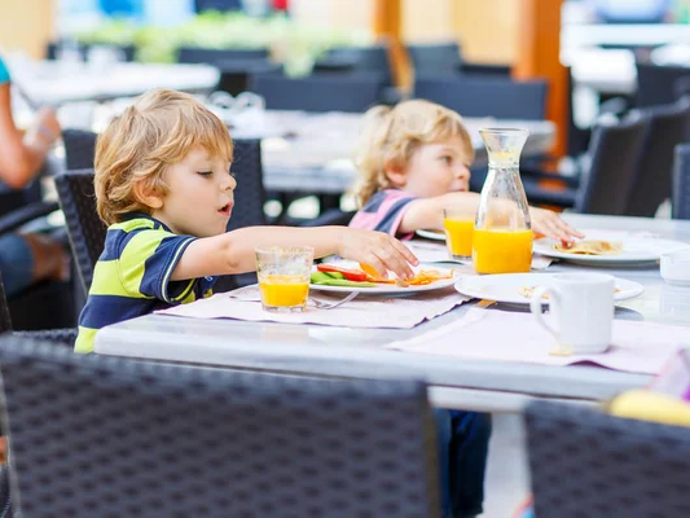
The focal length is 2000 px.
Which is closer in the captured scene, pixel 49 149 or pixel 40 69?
pixel 49 149

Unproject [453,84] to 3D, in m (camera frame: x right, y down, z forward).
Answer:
(0.41, -0.66, 7.59)

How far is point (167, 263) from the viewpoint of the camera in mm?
2765

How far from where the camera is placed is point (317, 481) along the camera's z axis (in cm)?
149

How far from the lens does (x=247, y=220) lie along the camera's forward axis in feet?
14.0

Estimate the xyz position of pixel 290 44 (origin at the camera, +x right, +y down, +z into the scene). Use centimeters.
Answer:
(-39, -156, 1453)

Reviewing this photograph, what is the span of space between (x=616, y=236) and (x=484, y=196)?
0.59 metres

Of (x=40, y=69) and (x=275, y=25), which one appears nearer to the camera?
(x=40, y=69)

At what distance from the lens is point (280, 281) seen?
8.10ft

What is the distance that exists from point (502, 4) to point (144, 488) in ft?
45.6

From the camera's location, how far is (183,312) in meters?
2.46

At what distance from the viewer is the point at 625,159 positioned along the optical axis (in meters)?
5.23

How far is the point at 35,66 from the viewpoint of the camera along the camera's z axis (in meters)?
9.69

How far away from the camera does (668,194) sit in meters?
5.96

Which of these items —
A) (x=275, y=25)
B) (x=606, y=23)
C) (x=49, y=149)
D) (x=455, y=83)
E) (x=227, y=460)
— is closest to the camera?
(x=227, y=460)

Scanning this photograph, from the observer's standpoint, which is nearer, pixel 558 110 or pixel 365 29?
pixel 558 110

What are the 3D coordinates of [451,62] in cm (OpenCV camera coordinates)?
(67, -123, 1257)

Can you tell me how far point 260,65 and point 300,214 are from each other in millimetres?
926

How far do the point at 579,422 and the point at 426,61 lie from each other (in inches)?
435

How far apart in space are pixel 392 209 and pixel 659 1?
14.6 meters

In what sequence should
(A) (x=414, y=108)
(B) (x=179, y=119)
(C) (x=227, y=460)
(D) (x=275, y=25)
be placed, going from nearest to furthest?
(C) (x=227, y=460) → (B) (x=179, y=119) → (A) (x=414, y=108) → (D) (x=275, y=25)

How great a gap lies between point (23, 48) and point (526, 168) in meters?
9.95

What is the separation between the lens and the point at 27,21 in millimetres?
15814
